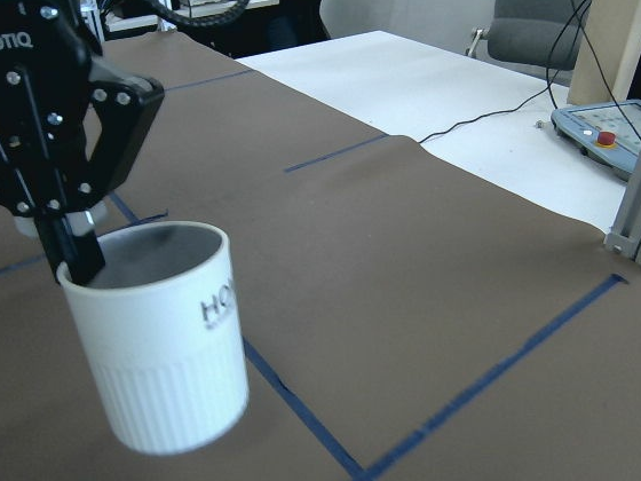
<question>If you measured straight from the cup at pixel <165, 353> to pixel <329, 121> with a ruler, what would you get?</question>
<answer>63.8 cm.</answer>
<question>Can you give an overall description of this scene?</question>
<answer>A black robotic gripper holds a white object by its rim above a surface covered in brown paper marked with strips of blue tape. Behind it are a bare white tabletop, a grey chair and a control device with a red button, with dark cables nearby.</answer>
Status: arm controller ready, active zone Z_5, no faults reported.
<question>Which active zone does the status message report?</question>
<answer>The status message reports active zone Z_5.</answer>
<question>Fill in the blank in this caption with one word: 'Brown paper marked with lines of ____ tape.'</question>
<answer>Blue</answer>
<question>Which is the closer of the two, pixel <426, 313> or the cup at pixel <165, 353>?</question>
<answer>The cup at pixel <165, 353>.</answer>
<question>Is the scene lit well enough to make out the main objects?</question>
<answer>Yes, the lighting is bright enough to see the main objects clearly.</answer>
